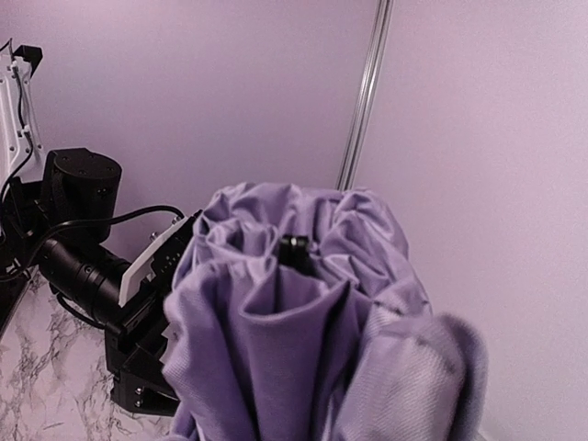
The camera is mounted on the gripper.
Q1. In terms of depth, which comes first from the camera: pixel x=189, y=38 or pixel x=492, y=222?
A1. pixel x=492, y=222

Q2. How far away does pixel x=553, y=221 sit from the point where this was shot, in metres? Round it. Leave out the unit.
A2. 0.35

Q3. Range to pixel x=117, y=129, in metres? Round it. Leave out the unit.
A3. 0.59

Q4. Depth estimate for pixel x=112, y=25, please. [metres] Round it. Leave out the unit.
A4. 0.51

Q5. For this image, determine the depth of pixel x=429, y=84. [metres] Round it. Leave out the unit.
A5. 0.59

Q6. is the camera less than 0.22 m away from pixel x=43, y=123
A6. no

Q7. How far is pixel x=43, y=123 from pixel x=492, y=222, in metres? Round it. Leave out the unit.
A7. 0.88

